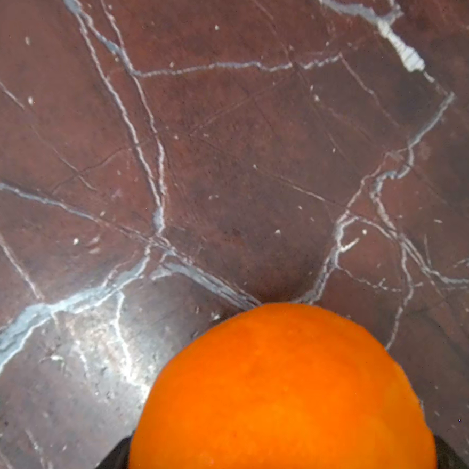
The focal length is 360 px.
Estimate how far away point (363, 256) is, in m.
0.12
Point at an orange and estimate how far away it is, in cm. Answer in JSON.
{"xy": [282, 431], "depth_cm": 6.8}
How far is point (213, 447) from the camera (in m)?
0.07
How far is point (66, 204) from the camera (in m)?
0.12
